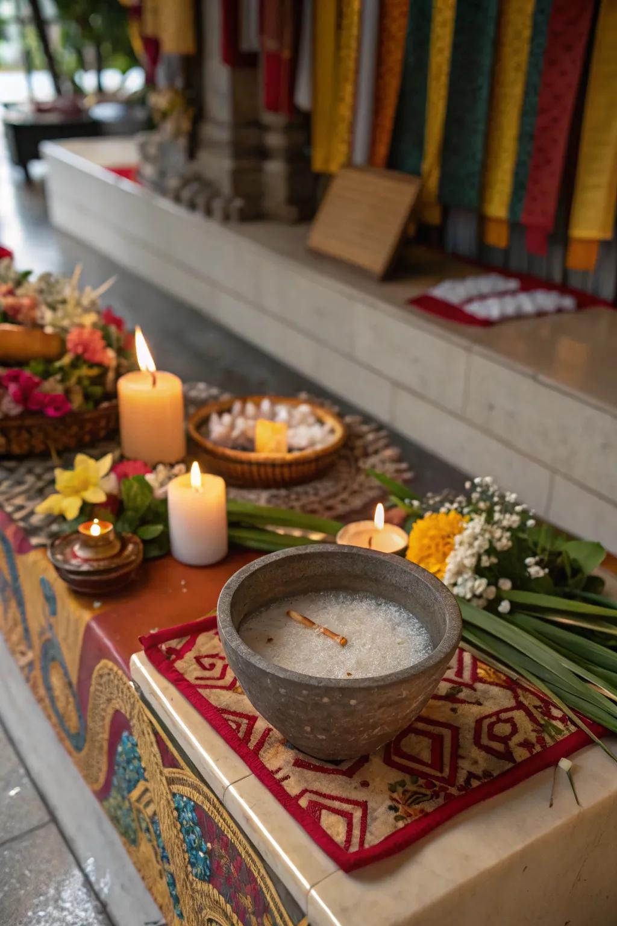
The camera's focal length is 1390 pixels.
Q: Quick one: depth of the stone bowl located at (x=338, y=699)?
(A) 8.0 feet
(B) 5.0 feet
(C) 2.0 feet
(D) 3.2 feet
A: D
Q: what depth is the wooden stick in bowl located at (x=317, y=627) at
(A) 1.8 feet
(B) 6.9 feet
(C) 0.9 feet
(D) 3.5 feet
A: D
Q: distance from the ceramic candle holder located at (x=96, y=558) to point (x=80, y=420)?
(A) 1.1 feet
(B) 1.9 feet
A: A
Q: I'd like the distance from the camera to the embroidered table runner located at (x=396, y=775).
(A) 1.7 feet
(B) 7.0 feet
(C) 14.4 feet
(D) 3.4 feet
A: D
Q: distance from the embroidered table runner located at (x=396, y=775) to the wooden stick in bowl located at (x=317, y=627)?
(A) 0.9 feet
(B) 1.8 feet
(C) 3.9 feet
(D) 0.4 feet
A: D
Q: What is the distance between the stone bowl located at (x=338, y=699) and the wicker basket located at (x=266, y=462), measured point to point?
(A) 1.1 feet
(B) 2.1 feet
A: B
